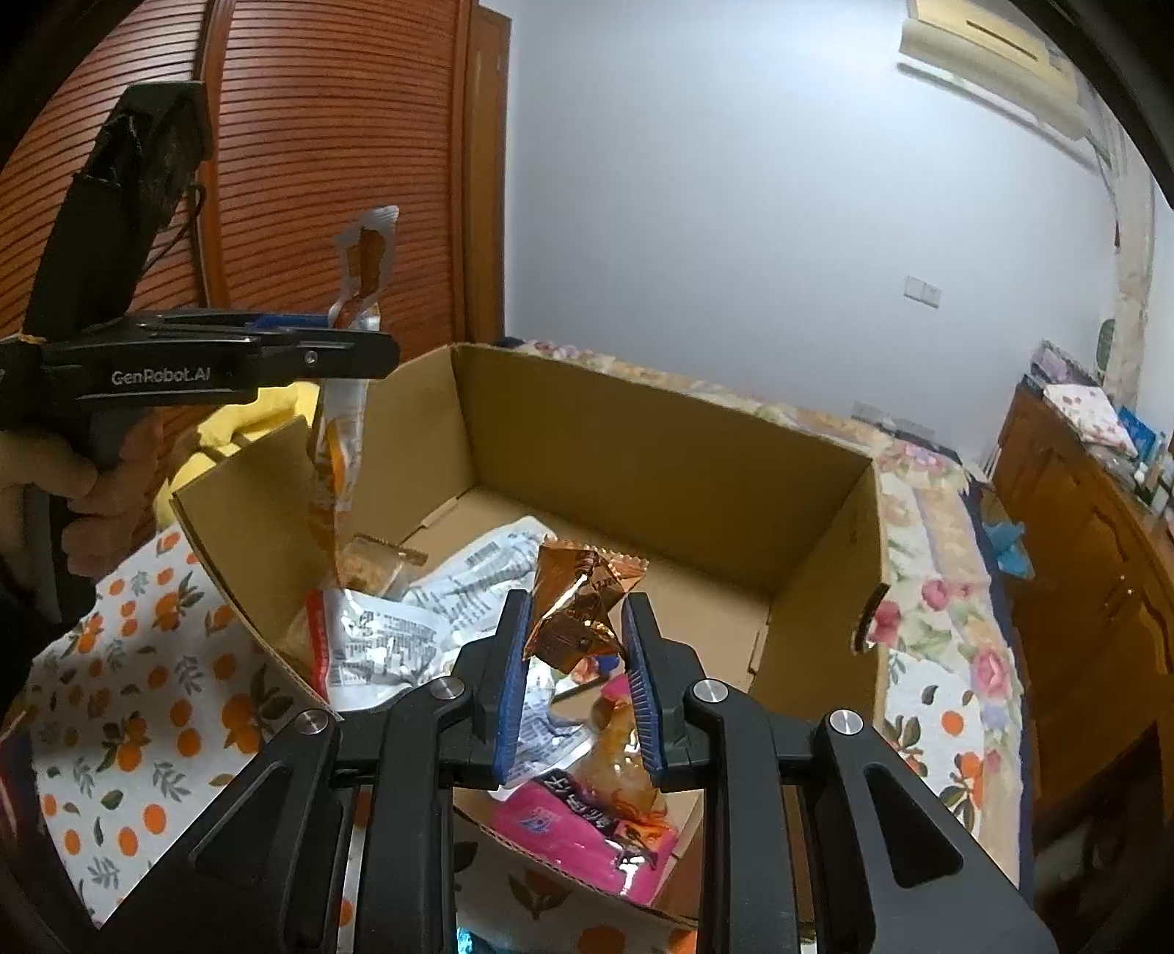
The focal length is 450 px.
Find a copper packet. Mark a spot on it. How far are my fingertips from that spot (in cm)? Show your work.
Where the fingertips would meet: pixel (579, 610), depth ≈ 12.9 cm
Copper packet: pixel (580, 627), depth ≈ 12.2 cm
Ahead = object depth - fingertip depth = 12.2 - 12.9 = -0.7 cm
Right of the fingertips ≈ 0.0 cm
Down from the fingertips ≈ 0.3 cm
Total distance = √(ahead² + right² + down²) = √((-0.7)² + 0.0² + 0.3²) = 0.8 cm
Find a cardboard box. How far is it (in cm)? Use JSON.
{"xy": [756, 525], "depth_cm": 27.2}
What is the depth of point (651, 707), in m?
0.076
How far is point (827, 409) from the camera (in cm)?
178.5
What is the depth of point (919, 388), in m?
1.509
